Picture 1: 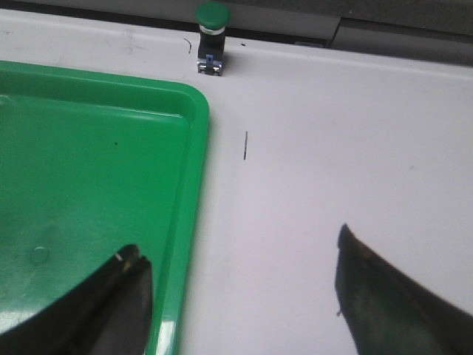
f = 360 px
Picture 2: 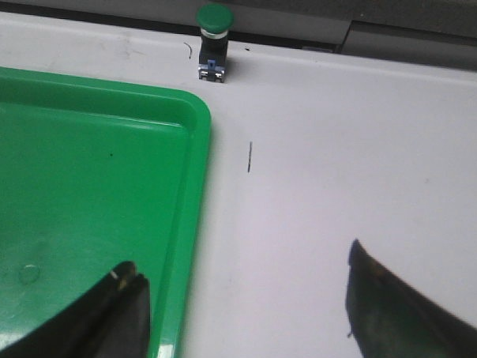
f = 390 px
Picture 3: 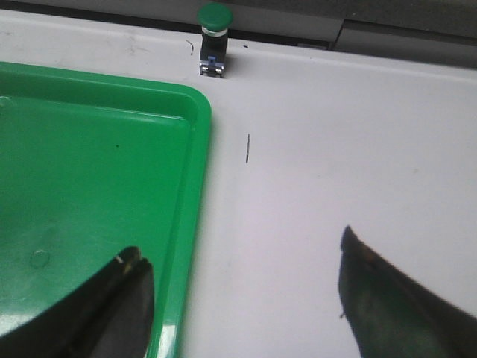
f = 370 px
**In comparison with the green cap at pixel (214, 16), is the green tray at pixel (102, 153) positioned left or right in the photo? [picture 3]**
Left

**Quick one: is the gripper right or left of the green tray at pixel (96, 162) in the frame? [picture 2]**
Right

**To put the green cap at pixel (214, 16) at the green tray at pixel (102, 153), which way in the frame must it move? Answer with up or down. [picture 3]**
Down

